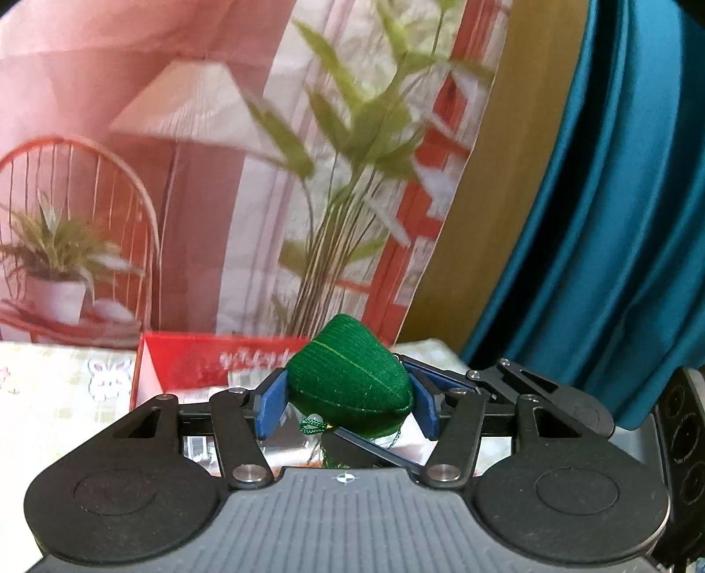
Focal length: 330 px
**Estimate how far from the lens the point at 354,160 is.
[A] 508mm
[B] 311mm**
[A] 508mm

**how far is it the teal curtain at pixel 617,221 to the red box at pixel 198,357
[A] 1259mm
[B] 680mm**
[B] 680mm

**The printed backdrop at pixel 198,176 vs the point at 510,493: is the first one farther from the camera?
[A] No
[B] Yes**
[B] Yes

